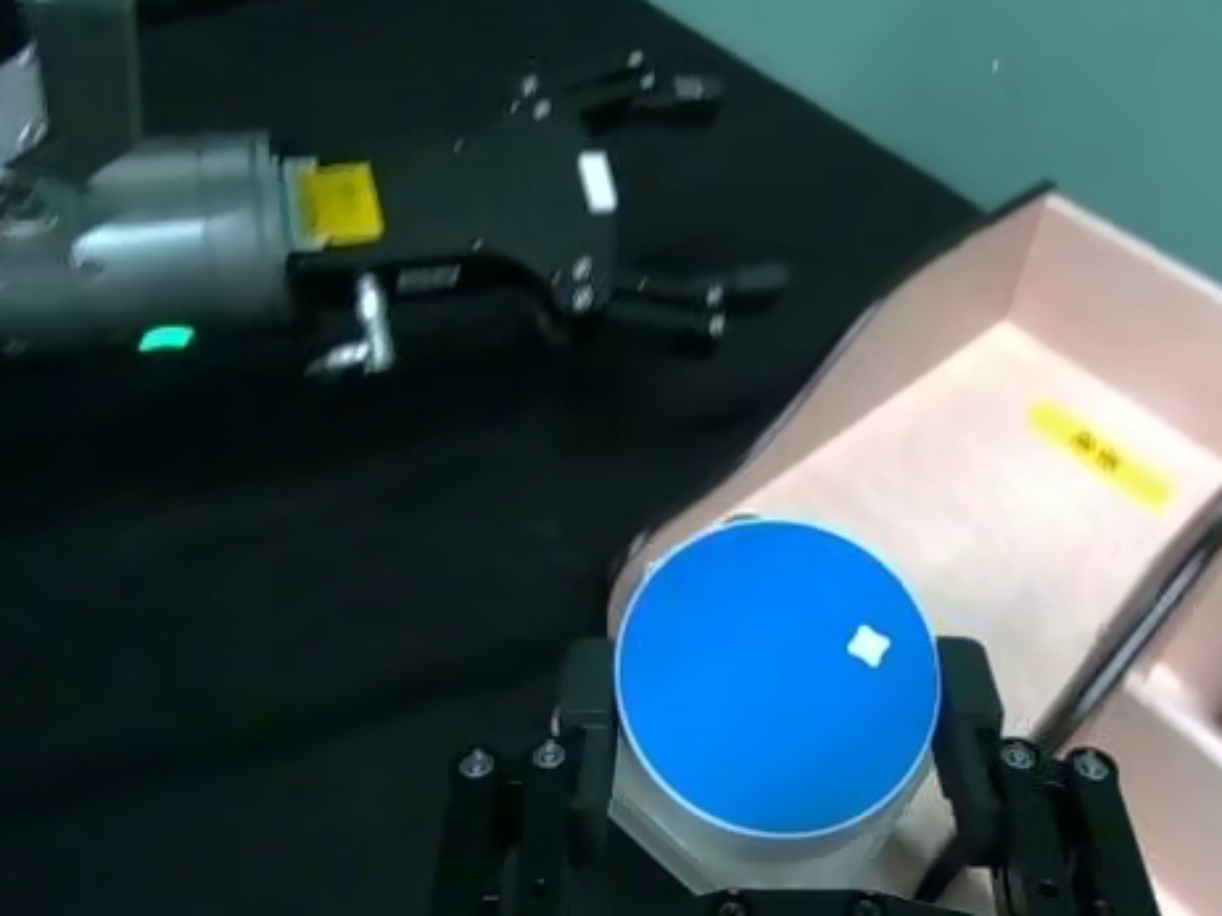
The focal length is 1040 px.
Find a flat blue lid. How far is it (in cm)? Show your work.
Position in the image: (777, 679)
Edge pixels: (616, 678), (938, 678)
Size in the image = 938 - 616 = 322 px
Physical size: about 4.6 cm
Depth = focal length * physical size / size in the image = 1040 * 4.6 / 322 = 14.9 cm
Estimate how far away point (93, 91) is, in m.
0.207
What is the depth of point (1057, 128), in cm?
53.3
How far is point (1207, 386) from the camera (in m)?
0.329
